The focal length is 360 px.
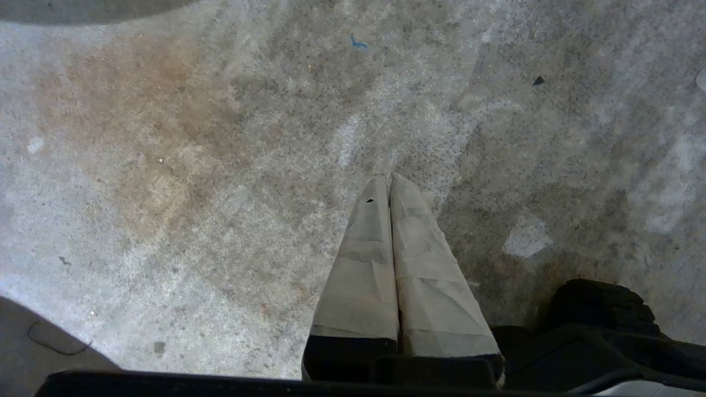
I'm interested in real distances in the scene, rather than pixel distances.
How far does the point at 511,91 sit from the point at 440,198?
16.7 centimetres

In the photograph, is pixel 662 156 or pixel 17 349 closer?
pixel 662 156

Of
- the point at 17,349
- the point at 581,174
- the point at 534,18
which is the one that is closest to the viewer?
the point at 534,18

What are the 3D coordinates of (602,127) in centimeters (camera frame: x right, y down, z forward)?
(33.4, -10.4, 47.3)

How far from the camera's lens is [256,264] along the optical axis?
524mm

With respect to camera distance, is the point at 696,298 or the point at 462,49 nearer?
the point at 462,49

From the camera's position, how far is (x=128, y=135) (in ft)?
1.598

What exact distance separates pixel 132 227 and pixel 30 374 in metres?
0.315

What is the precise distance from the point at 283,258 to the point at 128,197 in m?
0.236

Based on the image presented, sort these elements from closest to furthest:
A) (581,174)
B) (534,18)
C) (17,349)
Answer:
(534,18) < (581,174) < (17,349)

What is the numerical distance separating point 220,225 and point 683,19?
0.661 metres

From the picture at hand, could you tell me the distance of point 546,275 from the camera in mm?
523

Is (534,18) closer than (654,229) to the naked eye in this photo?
Yes

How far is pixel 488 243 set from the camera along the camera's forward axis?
0.514 m

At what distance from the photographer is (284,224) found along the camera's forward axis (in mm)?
510

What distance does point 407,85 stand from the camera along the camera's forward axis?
1.531 feet

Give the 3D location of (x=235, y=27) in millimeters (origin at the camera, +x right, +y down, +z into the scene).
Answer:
(-150, -228, 454)

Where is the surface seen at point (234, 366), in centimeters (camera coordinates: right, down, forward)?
(-18.8, 25.6, 56.5)

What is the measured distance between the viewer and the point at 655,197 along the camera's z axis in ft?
1.618

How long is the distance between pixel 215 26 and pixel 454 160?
1.178ft

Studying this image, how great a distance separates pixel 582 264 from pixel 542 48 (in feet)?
1.011

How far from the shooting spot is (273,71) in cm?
46.5

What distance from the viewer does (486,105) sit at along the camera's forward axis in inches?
18.51
